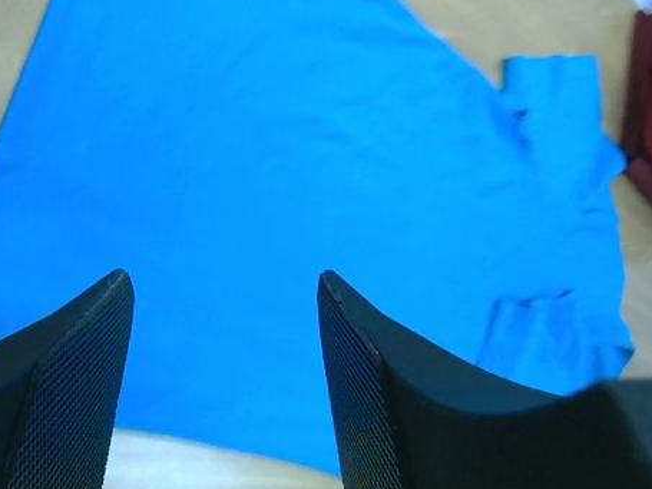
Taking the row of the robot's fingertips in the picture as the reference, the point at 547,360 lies below it.
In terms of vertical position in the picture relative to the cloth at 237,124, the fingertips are further down.
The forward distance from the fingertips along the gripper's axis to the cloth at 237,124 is 17.1 cm.
